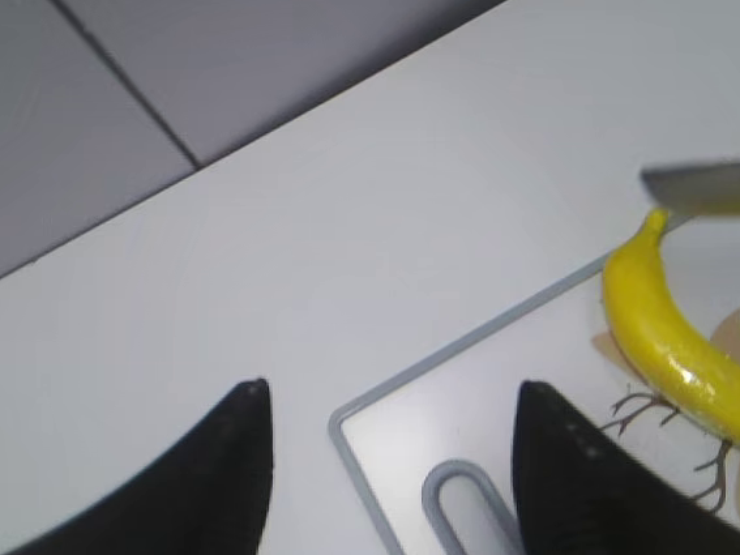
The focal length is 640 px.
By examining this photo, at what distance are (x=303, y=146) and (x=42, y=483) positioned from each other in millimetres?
272

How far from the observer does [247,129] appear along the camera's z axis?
46.7 centimetres

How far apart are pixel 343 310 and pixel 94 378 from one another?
168 millimetres

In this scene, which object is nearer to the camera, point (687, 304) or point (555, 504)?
point (555, 504)

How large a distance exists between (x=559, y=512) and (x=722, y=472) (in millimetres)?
290

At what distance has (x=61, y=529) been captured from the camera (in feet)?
0.24

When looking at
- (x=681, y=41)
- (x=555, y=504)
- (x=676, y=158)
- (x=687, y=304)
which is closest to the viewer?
(x=555, y=504)

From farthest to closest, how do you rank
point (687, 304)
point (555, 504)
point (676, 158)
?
point (676, 158), point (687, 304), point (555, 504)

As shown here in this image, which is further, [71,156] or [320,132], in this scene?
[320,132]

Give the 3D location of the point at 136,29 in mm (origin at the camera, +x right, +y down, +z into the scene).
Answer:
(-133, -142, 366)

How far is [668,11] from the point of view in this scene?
438mm

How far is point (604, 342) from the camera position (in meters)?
0.36

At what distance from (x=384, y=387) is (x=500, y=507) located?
0.295ft

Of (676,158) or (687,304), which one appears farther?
(676,158)

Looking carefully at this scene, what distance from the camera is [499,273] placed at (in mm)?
395

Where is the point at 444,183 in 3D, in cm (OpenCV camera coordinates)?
(5.0, -6.3, 42.4)

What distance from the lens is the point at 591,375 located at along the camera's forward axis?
0.36m

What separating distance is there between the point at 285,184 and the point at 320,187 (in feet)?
0.09

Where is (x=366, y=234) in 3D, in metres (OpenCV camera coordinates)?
(-0.003, -0.029, 0.421)

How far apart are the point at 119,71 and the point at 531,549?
14.43 inches

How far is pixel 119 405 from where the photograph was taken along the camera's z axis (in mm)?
412

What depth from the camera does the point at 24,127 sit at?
381mm

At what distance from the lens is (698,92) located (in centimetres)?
41.3
